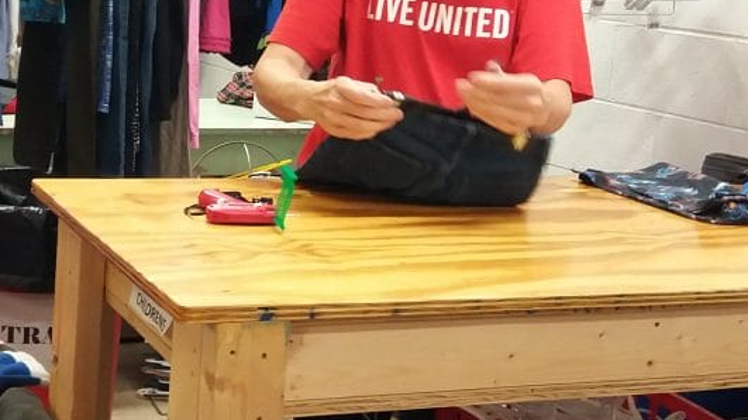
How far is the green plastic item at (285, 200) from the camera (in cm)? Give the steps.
Opposite edges: (289, 162), (282, 230)
True size ≈ 9.2 cm
Size in the image = √((289 − 282)² + (230 − 162)²) = 68 px
Focal length ≈ 1240 px
Depth = focal length × true size ÷ size in the image = 1240 × 9.2 ÷ 68 = 167.8 cm
